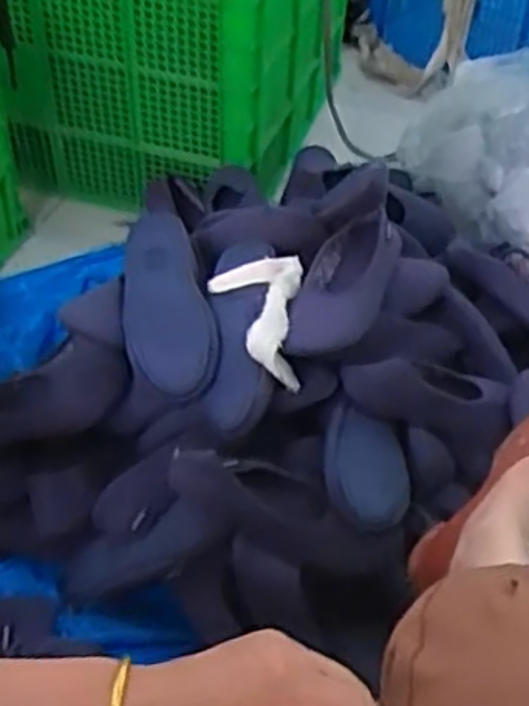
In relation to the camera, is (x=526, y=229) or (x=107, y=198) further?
(x=107, y=198)

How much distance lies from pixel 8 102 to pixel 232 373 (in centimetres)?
71.5

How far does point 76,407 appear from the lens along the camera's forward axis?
3.577ft

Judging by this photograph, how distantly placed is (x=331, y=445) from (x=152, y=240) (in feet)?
1.06

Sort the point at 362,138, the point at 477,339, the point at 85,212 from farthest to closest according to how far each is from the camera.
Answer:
1. the point at 362,138
2. the point at 85,212
3. the point at 477,339

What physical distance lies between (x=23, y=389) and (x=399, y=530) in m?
0.49

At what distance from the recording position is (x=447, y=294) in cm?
115.6

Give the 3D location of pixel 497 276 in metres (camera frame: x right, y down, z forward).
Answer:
(0.334, -0.110, 1.280)

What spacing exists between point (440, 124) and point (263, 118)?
0.40 meters

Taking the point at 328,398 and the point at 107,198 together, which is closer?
the point at 328,398

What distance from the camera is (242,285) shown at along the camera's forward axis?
106.1 centimetres

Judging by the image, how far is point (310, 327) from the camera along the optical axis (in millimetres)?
1016

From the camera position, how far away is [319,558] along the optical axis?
3.250 feet

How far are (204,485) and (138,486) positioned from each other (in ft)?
0.33

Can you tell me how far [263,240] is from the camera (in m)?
1.11

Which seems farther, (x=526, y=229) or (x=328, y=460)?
(x=526, y=229)

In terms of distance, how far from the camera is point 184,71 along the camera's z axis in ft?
4.66

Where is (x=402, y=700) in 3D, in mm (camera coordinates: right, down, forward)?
(77, 193, 508)

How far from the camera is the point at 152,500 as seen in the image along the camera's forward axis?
1036 millimetres

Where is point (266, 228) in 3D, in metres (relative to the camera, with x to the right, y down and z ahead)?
(0.003, -0.155, 1.108)

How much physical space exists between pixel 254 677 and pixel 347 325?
641 millimetres

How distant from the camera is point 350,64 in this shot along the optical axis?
6.871 ft

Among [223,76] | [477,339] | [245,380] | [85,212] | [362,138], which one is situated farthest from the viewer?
[362,138]
